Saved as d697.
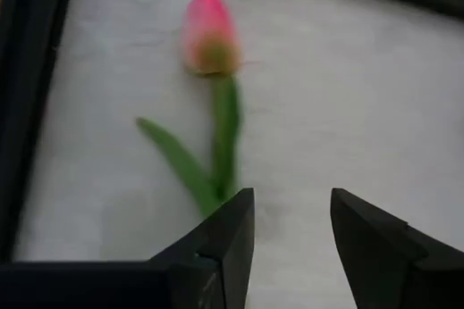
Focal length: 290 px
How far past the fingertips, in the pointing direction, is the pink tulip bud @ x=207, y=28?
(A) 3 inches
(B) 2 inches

(A)

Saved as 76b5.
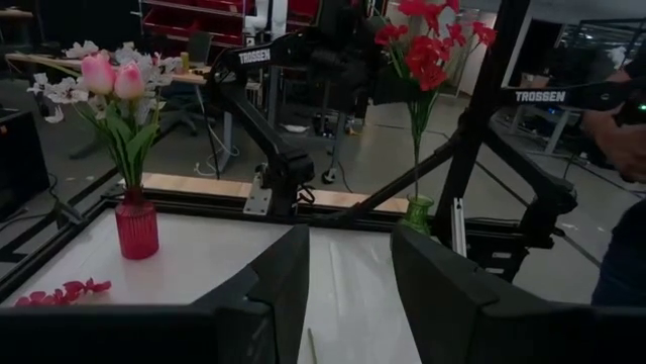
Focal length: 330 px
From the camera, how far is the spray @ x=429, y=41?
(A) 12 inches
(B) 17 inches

(B)

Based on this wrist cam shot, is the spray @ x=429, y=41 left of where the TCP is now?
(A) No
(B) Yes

(A)

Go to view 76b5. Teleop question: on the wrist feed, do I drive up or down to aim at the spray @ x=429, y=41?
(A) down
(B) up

(B)

